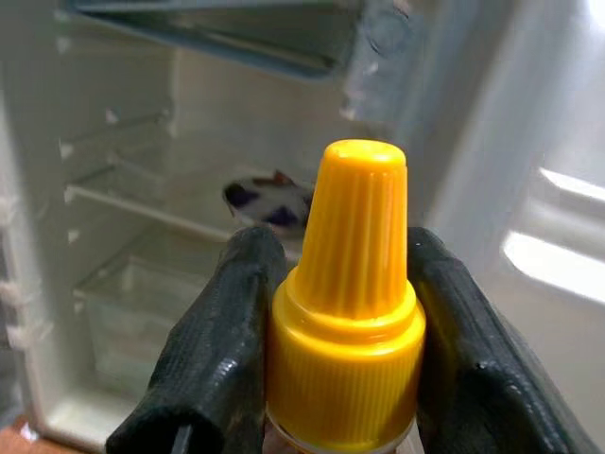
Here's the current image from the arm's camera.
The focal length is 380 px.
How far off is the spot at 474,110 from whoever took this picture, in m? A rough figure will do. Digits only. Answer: 0.19
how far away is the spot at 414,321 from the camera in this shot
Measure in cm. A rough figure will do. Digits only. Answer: 7
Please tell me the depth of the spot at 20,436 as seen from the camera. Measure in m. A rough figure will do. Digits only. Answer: 0.61
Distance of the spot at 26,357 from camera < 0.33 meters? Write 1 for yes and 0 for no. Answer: 0
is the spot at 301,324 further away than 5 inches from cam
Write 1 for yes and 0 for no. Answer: 0
